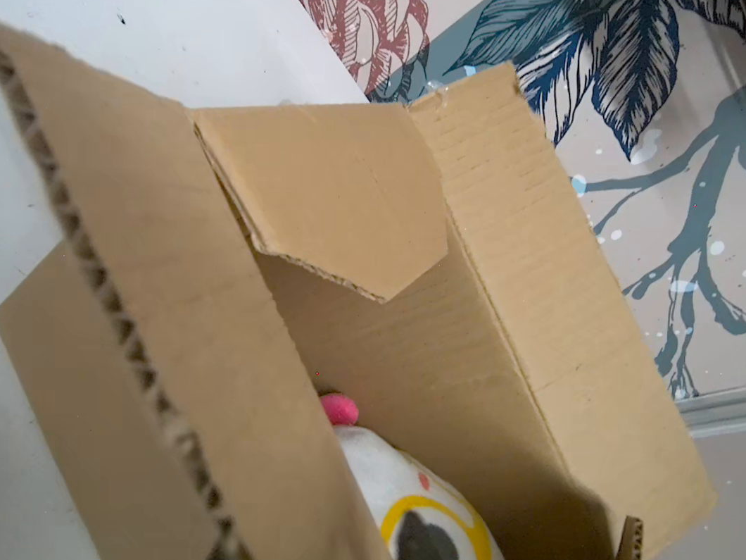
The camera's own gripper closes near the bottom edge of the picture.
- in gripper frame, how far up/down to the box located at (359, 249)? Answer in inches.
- Shift 1.0 in up.
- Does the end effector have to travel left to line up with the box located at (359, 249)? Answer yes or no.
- no
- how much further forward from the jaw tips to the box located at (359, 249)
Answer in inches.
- About 2.8 in.
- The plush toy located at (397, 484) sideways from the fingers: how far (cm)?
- 3.7 cm to the right.
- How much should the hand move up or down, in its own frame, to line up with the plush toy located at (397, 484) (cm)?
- Move 9.8 cm down.
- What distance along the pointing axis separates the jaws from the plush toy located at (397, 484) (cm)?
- Around 9.2 cm to go.
